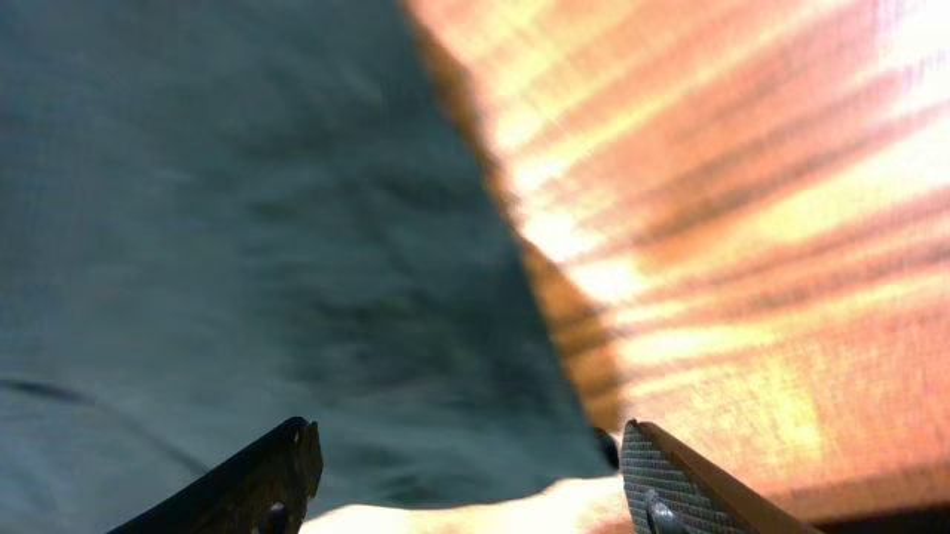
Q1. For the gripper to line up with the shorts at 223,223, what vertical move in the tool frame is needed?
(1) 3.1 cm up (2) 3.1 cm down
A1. (1)

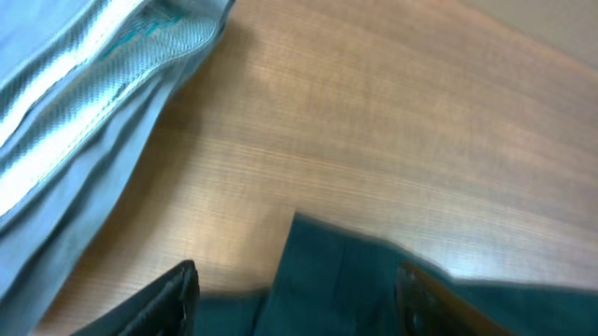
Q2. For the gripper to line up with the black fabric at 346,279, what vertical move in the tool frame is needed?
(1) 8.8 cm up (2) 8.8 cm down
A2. (2)

